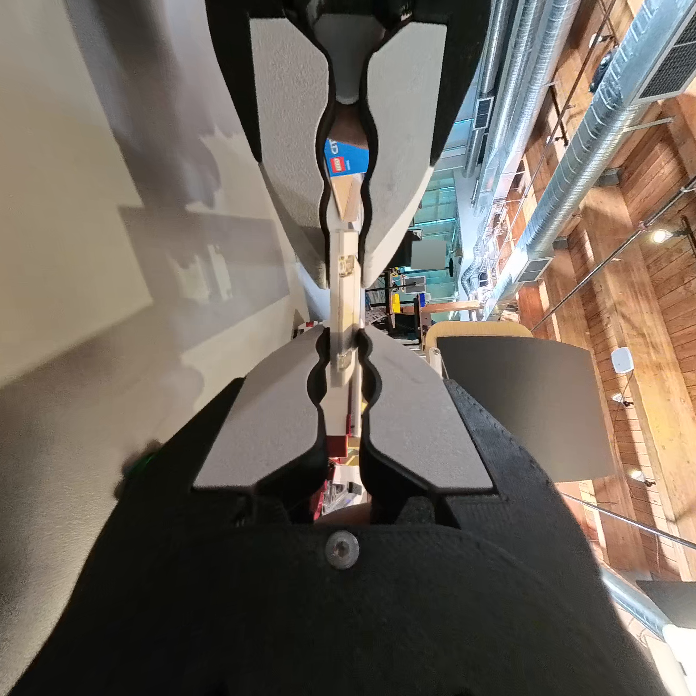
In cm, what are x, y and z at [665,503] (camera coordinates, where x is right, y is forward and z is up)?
(288.3, 264.9, -140.9)

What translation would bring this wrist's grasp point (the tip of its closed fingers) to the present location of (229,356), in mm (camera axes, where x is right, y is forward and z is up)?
(-75, 43, -14)

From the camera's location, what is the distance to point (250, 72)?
0.334ft

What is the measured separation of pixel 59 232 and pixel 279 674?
0.136 metres

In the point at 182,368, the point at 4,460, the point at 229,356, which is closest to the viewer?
the point at 4,460

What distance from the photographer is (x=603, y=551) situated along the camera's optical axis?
3.643 meters

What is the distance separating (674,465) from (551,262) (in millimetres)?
2953

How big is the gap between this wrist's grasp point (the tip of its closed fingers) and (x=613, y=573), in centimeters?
434.8

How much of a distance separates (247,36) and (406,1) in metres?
0.055

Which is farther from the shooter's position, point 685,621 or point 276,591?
point 685,621

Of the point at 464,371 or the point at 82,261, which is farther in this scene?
the point at 464,371

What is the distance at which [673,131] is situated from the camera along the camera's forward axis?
242.5 cm

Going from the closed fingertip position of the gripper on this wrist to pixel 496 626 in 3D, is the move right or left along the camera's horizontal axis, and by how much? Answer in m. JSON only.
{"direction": "right", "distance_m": 0.022}

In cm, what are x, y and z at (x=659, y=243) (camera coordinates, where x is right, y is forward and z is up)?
(291.3, 273.0, 97.8)

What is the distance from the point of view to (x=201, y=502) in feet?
0.199

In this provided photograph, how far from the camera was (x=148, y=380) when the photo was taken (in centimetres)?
12.9

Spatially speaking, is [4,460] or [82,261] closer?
[4,460]

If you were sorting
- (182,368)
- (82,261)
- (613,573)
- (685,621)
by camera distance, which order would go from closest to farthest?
(82,261)
(182,368)
(685,621)
(613,573)

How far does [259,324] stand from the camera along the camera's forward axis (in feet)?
0.742

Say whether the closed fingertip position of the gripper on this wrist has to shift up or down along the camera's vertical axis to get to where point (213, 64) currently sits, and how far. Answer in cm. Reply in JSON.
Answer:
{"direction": "up", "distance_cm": 17.5}

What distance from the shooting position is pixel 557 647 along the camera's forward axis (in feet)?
0.131

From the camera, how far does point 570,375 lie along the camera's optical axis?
2.149 feet

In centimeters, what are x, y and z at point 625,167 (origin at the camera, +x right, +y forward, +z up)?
(309.9, 326.5, 201.7)

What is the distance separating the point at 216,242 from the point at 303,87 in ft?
0.344

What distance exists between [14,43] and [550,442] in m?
0.763

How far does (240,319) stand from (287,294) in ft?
0.291

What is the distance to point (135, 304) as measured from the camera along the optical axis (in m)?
0.125
